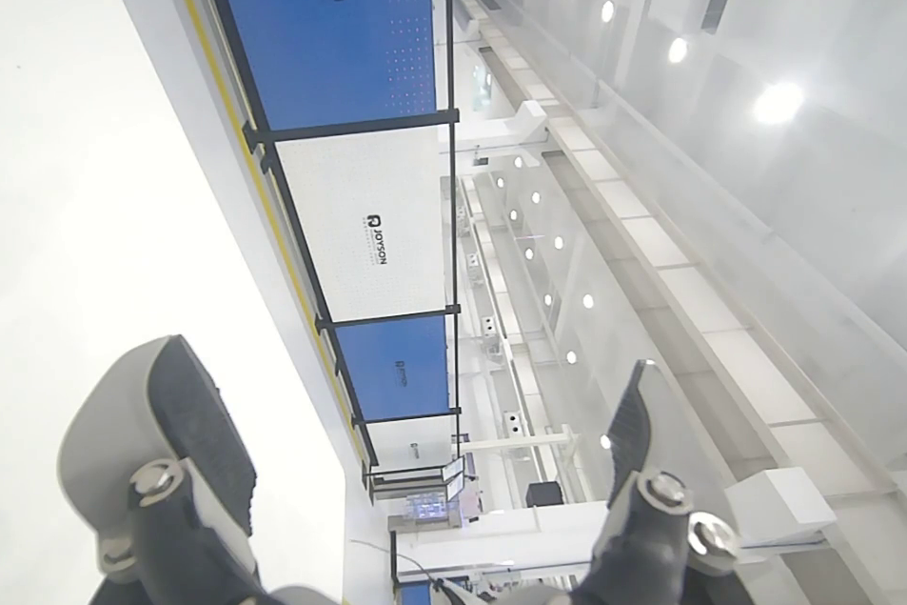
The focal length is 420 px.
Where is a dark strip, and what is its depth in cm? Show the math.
Location: (438, 117)
Opposite edges: (256, 138), (459, 115)
Span in pixels = sqrt((459 - 256)**2 + (138 - 115)**2) = 204 px
Actual span ~ 82.4 cm
Distance from the camera = focal length * actual span / span in pixels = 420 * 82.4 / 204 = 169.6 cm
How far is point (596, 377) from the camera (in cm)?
485.5
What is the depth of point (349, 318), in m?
2.237
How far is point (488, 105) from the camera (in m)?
6.157
